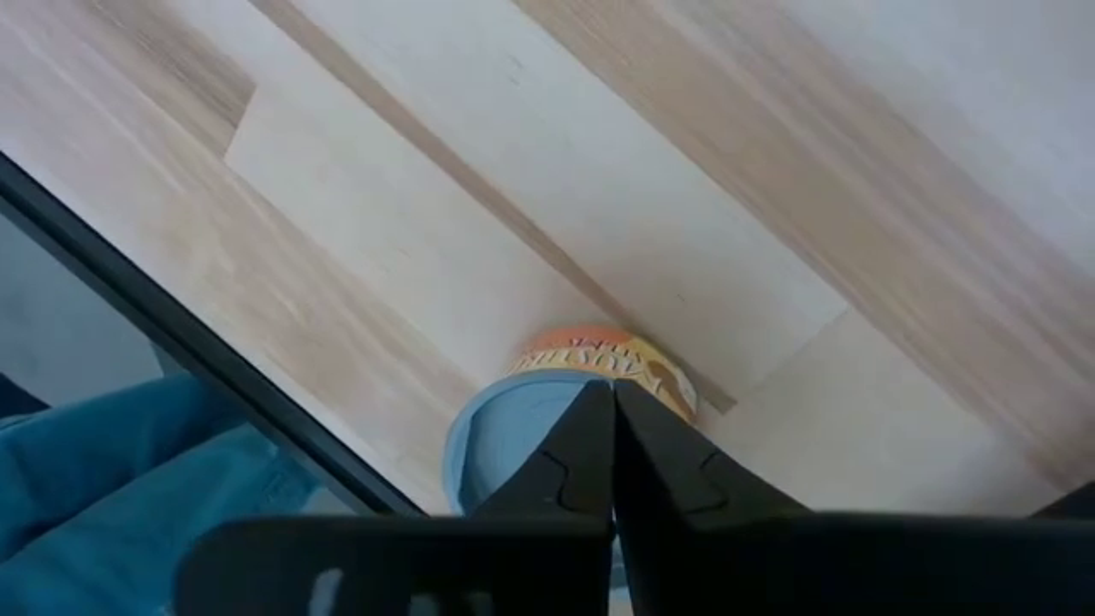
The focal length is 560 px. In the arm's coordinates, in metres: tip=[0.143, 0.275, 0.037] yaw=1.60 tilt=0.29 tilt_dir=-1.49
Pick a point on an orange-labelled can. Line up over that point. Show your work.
Orange-labelled can: pixel (597, 363)
Where the gripper would land: (647, 308)
Gap right in the image ≈ -0.008 m
Gap up in the image ≈ -0.006 m
Image right, in the arm's axes = (cos(yaw), sin(yaw)) = (cos(1.60), sin(1.60)) = (-0.029, 1.000)
Image up, in the arm's axes = (-sin(yaw), cos(yaw)) = (-1.000, -0.029)
Move = gap right × image right + gap up × image up = -0.008 × (-0.029, 1.000) + (-0.006) × (-1.000, -0.029) = (0.006, -0.008) m
New position = tip + move = (0.143, 0.275) + (0.006, -0.008) = (0.149, 0.267) m
Length of the move = √(0.006² + (-0.008)²) = 0.010 m
Already lined up (within 0.02 m)? 0.010 < 0.02, so yes
